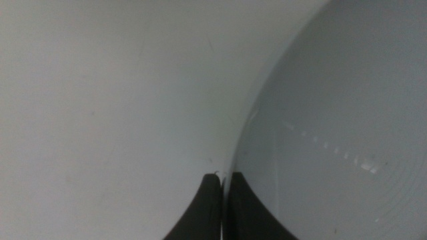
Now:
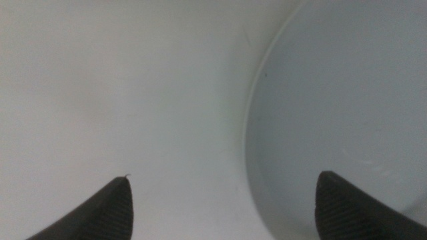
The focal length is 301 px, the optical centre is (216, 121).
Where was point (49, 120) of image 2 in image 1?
[6, 116]
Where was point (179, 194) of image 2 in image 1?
[139, 195]
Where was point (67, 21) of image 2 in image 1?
[28, 18]
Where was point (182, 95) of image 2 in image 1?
[144, 96]
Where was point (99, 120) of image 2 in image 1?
[58, 118]
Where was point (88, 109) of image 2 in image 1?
[46, 106]
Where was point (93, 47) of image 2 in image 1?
[54, 45]
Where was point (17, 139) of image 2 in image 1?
out of view
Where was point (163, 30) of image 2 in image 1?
[125, 31]
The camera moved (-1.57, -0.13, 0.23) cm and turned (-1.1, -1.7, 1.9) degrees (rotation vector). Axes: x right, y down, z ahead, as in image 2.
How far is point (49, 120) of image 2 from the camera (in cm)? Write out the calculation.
In image 1: (6, 116)
Lens distortion: small
With the camera's turn undone = (6, 116) rotated by (1.1, 1.7, -1.9) degrees = (19, 117)
Disparity in x = 19 − 49 = -30 px
Pixels from centre = 19 − 216 = -197 px
Depth = (focal length × move right − pixels from centre × move ahead) ÷ disparity = (301 × (-1.57) − (-197) × 0.23) ÷ (-30) = (-472.57 − (-45.31)) ÷ (-30) = -427.26 ÷ (-30) = 14.2 cm
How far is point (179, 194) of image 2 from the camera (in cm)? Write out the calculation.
In image 1: (139, 195)
Lens distortion: small
With the camera's turn undone = (139, 195) rotated by (1.1, 1.7, -1.9) degrees = (151, 191)
Disparity in x = 151 − 179 = -28 px
Pixels from centre = 151 − 216 = -65 px
Depth = (focal length × move right − pixels from centre × move ahead) ÷ disparity = (301 × (-1.57) − (-65) × 0.23) ÷ (-28) = (-472.57 − (-14.95)) ÷ (-28) = -457.62 ÷ (-28) = 16.3 cm
